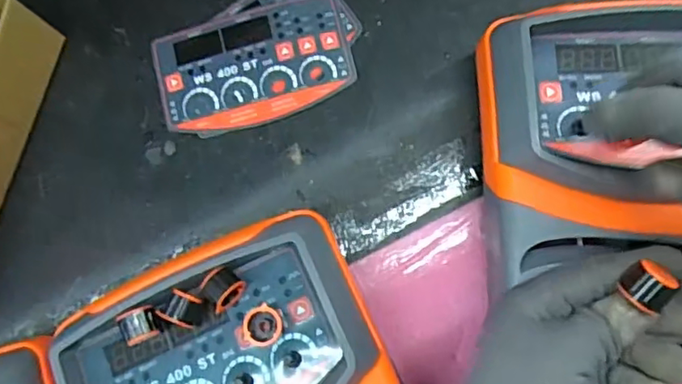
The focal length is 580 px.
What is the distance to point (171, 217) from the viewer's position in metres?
0.460

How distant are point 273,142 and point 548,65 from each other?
0.206 metres

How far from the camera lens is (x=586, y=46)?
0.373m

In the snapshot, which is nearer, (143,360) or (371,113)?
(143,360)

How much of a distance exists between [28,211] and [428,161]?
318 millimetres

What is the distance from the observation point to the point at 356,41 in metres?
0.460

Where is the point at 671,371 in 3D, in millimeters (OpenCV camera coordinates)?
(153, 83, 269)

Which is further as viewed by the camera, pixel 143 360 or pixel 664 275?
pixel 143 360

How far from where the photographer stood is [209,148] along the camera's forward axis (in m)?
0.462

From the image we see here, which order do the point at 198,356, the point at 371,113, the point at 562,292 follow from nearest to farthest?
the point at 562,292
the point at 198,356
the point at 371,113

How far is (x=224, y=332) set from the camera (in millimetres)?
364

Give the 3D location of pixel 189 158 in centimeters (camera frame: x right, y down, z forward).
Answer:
(-12.0, -2.7, 46.3)

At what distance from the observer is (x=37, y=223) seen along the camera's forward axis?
1.521 ft

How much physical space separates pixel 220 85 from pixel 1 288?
0.234 m

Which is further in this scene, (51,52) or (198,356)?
(51,52)

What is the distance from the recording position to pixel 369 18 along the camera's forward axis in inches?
18.24

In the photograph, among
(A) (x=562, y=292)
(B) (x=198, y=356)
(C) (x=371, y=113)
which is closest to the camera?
(A) (x=562, y=292)

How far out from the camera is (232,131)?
46.0 centimetres

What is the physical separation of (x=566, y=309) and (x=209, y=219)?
0.273m

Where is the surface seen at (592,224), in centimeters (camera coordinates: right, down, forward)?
(14.3, 1.9, 33.1)

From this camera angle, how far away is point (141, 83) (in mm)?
473

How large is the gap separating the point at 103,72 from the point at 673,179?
1.364 ft

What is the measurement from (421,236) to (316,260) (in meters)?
0.107
